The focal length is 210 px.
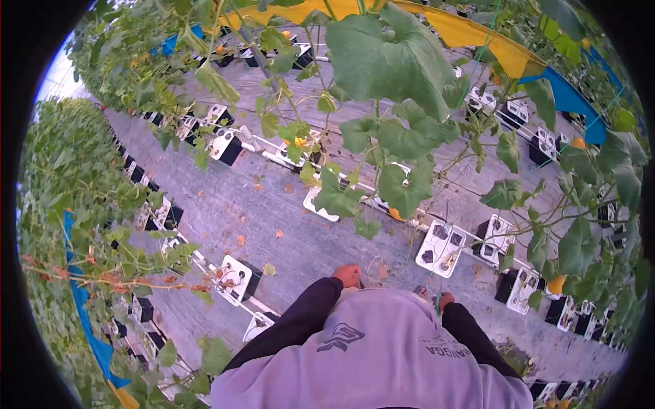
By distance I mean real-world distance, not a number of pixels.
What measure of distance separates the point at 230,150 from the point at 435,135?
1825 millimetres

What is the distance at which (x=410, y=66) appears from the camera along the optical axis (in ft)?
0.599

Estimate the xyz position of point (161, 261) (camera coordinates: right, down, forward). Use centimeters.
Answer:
(-110.3, 30.6, 93.4)

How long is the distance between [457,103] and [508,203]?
41.4 cm

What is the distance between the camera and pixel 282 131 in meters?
0.723

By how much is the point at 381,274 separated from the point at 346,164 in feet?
2.863

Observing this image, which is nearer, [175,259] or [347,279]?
[347,279]

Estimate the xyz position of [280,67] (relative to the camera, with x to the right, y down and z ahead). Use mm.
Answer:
(-220, -553, 635)

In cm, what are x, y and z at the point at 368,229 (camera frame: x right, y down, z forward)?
(13.8, 7.8, 95.5)

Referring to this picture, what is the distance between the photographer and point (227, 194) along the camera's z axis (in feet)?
5.747

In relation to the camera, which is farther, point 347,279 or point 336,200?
point 347,279

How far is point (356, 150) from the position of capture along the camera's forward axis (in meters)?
0.579

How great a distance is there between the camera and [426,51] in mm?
176

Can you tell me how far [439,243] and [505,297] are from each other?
75.4cm

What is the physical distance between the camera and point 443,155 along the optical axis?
4.655ft

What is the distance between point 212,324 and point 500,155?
7.521 ft

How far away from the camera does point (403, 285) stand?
1.360m

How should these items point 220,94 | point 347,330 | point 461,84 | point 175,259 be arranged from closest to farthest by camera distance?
point 347,330 < point 220,94 < point 461,84 < point 175,259

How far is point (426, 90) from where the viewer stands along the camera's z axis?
19.7 centimetres

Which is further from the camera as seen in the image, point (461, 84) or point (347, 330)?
point (461, 84)

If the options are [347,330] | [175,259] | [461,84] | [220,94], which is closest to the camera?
[347,330]

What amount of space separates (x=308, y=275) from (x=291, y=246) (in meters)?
0.265

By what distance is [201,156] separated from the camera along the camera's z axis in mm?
1478
